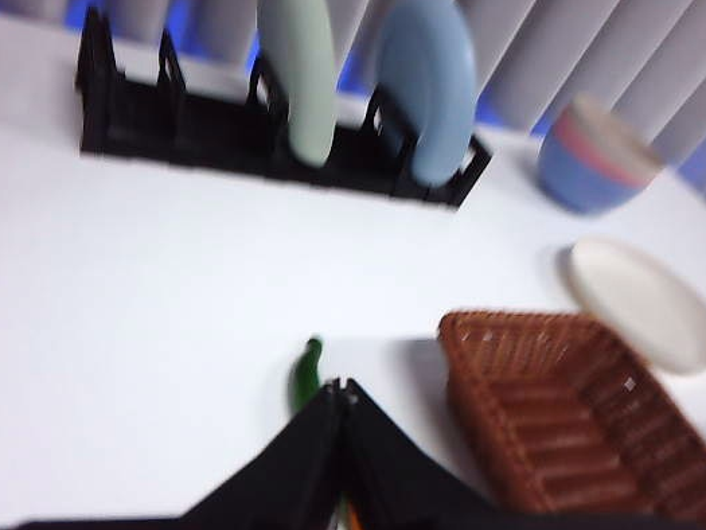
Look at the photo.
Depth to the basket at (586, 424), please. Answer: Roughly 19.4 inches.
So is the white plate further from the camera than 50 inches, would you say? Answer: No.
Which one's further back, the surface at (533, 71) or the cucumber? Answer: The surface at (533, 71).
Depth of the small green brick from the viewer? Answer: Small green brick not found.
